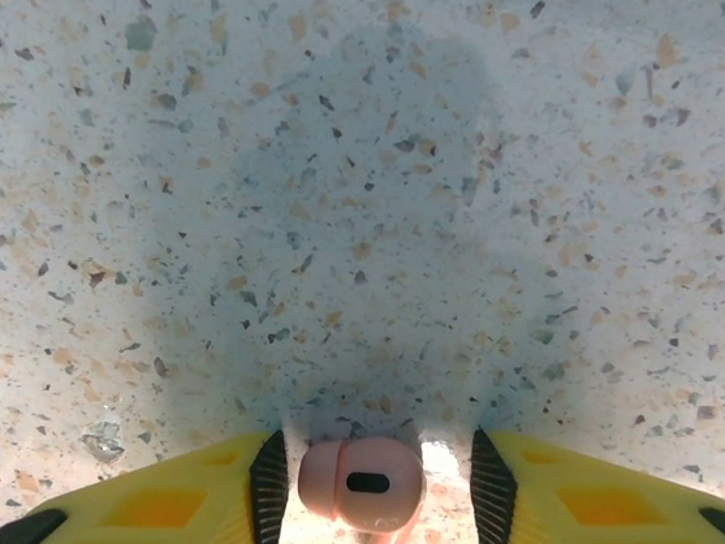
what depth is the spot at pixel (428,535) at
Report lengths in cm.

approx. 9.9 cm

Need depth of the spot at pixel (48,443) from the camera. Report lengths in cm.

approx. 9.6 cm

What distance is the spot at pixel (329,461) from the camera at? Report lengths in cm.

approx. 8.6 cm

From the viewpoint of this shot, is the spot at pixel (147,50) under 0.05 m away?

no

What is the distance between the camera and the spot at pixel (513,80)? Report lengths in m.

approx. 0.075 m

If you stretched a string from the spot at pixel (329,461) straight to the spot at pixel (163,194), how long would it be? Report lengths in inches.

approx. 2.0 in

